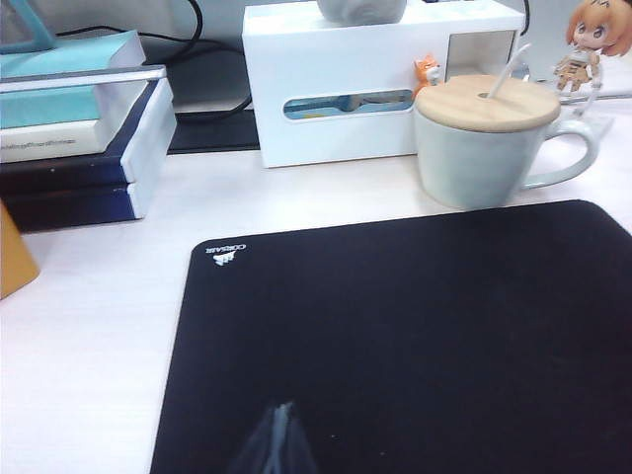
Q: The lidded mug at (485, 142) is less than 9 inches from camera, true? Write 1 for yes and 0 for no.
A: 0
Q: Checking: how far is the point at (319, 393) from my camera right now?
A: The camera is 9.1 inches from the point at (319, 393).
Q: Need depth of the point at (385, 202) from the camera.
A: Close to 14.8 inches.
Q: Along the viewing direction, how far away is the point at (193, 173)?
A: 17.2 inches.
